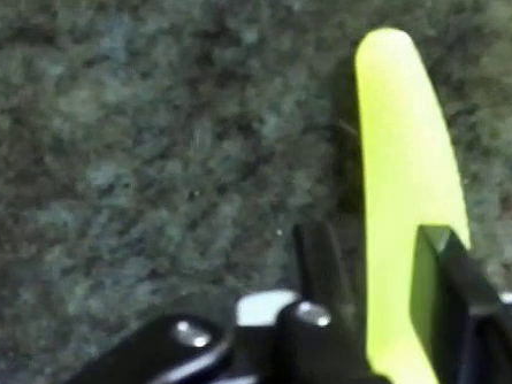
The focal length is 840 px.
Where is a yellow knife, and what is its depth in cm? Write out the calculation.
Pixel: (409, 169)
Edge pixels: (363, 232), (468, 228)
Span in pixels = √((468 − 363)² + (232 − 228)²) = 105 px
Physical span ≈ 2.1 cm
Depth = focal length × physical span / span in pixels = 840 × 2.1 / 105 = 16.8 cm
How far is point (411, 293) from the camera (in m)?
0.172
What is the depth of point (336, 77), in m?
0.173
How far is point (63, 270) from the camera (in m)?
0.181
